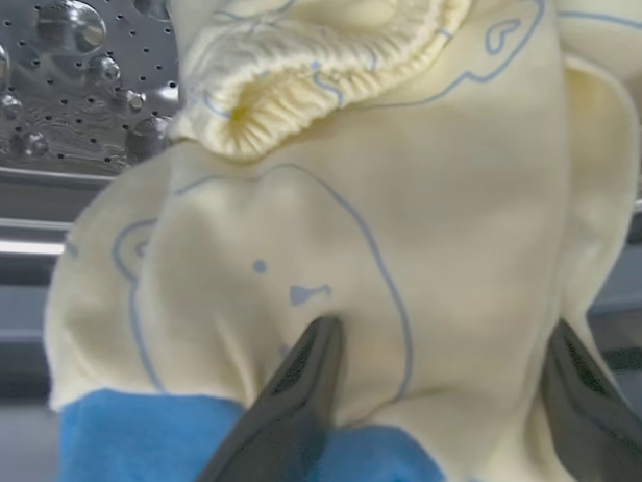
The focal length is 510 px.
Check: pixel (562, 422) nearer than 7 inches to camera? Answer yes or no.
Yes.

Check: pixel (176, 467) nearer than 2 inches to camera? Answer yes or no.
No.

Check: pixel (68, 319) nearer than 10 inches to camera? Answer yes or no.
Yes.

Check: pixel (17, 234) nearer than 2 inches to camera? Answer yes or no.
No.

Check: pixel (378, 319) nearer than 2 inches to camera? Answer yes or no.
No.

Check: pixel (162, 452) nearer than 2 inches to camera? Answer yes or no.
No.

